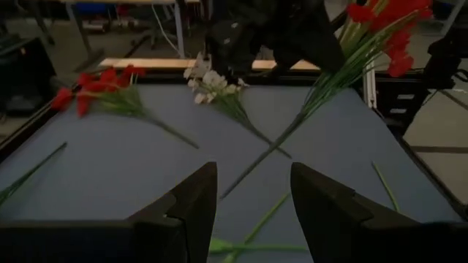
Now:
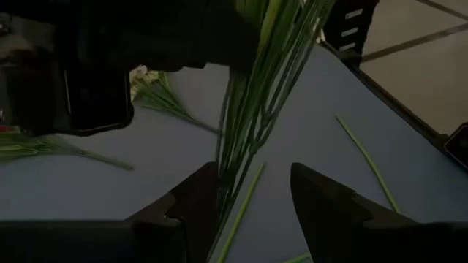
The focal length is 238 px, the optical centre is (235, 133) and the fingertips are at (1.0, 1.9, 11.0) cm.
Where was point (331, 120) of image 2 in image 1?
[367, 164]
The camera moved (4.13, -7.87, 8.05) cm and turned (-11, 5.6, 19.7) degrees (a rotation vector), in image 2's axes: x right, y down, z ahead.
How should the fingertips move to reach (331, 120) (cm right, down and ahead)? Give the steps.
Same point in image 1: (367, 164)
Lens distortion: small
Corrected for the turn = (367, 164) rotated by (11, -5.6, -19.7) degrees = (335, 78)
Disparity in y = 78 - 120 = -42 px
Pixels from centre = 78 - 133 = -55 px
Depth = (focal length * move down - pixels from centre * move ahead) / disparity = (238 * (-7.87) - (-55) * 8.05) / (-42) = (-1873.06 - (-442.75)) / (-42) = -1430.31 / (-42) = 34.1 cm
Right of the camera = (x - centre x) * depth / focal length = (331 - 235) * 34.1 / 238 = 13.8 cm
Down from the camera = (y - centre y) * depth / focal length = (120 - 133) * 34.1 / 238 = -1.9 cm
Offset = (right, down, depth) - fingertips = (13.8, -1.9, 34.1) - (1.0, 1.9, 11.0) = (12.8, -3.8, 23.1) cm
Between the fingers? no
